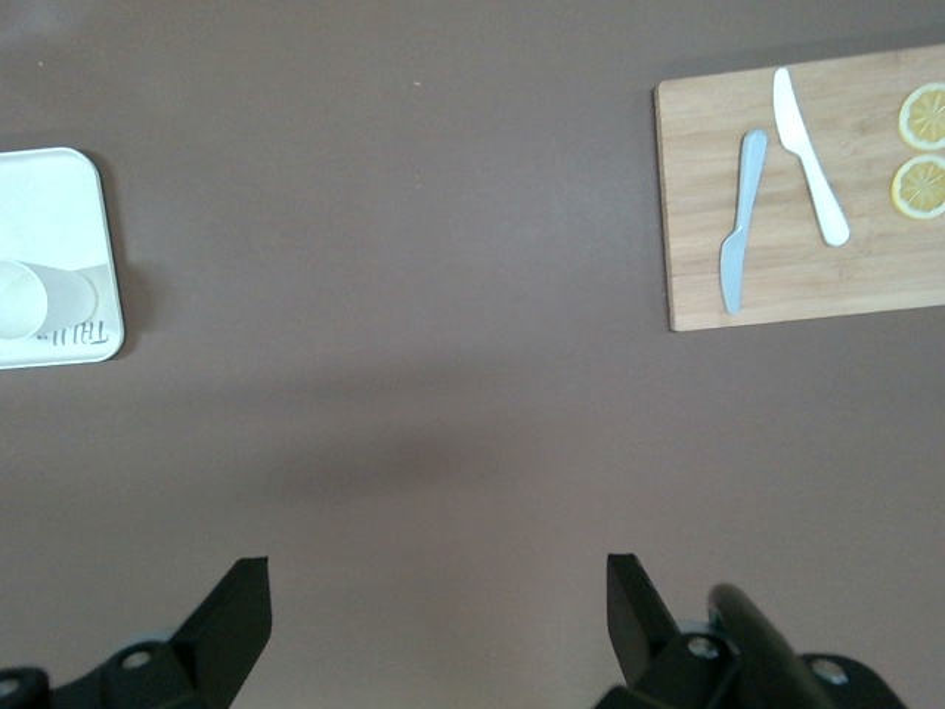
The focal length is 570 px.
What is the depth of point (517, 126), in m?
0.56
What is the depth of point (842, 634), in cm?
61.3
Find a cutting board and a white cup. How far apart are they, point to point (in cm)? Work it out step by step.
Cutting board: pixel (891, 265), depth: about 55.2 cm
White cup: pixel (45, 299), depth: about 53.1 cm
Gap across the image: about 81.0 cm
Depth gap = 55.2 - 53.1 = 2.1 cm
Total distance = sqrt(gap across the image^2 + depth gap^2) = sqrt(81.0^2 + 2.1^2) = 81.0 cm
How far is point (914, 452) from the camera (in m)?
0.58
